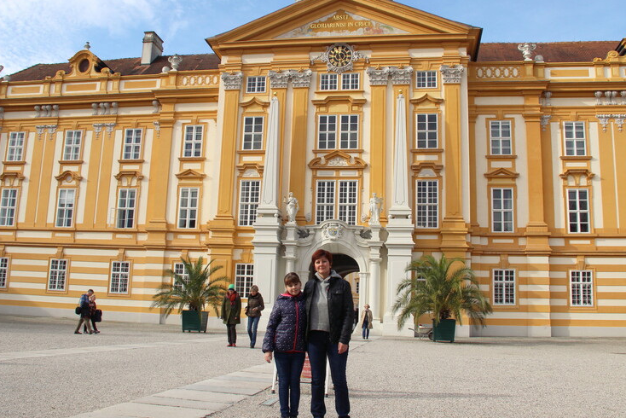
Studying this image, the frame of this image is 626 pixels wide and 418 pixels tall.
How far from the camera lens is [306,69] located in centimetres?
3387

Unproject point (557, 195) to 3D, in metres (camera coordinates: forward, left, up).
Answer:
(32.95, -13.05, 0.71)

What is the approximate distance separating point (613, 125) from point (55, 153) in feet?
107

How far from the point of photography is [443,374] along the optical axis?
13.7 metres

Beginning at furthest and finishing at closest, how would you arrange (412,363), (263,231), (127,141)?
(127,141), (263,231), (412,363)

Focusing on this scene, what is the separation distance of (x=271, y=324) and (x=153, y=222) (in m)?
29.0

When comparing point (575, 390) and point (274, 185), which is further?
point (274, 185)

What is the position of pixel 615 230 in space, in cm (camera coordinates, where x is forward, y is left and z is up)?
(3231, -1581, -113)

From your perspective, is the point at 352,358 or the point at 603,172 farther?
the point at 603,172

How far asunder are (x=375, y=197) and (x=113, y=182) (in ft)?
53.8

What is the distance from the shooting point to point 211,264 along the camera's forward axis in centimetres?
3259

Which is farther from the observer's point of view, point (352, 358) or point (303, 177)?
point (303, 177)

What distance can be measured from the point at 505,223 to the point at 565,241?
10.4 ft

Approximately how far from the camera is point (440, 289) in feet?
82.0

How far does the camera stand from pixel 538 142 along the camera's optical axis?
33.1m

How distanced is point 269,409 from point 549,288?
26.4 m

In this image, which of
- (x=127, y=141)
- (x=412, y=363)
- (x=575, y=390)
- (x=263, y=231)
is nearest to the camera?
(x=575, y=390)

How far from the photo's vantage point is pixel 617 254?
3199 cm

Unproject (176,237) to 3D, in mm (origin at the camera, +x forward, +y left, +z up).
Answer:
(35271, 7863, -1638)

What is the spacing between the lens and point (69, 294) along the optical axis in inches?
1429

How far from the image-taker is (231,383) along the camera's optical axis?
11.0 meters

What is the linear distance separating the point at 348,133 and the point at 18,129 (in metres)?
21.6

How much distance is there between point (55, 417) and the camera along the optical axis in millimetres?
7467
